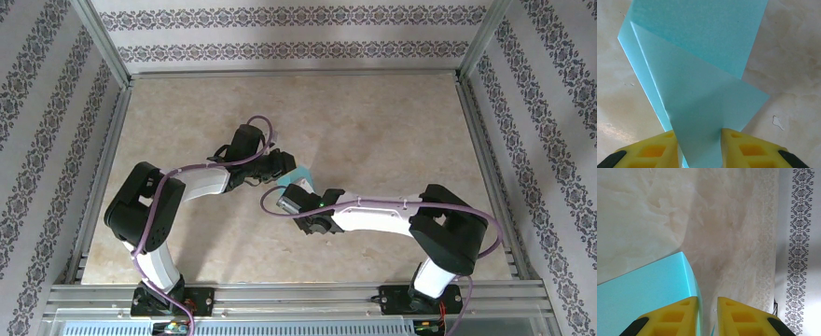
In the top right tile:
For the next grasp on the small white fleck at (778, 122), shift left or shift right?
Right for the small white fleck at (778, 122).
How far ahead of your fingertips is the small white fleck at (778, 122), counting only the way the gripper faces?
Estimated 3 cm.
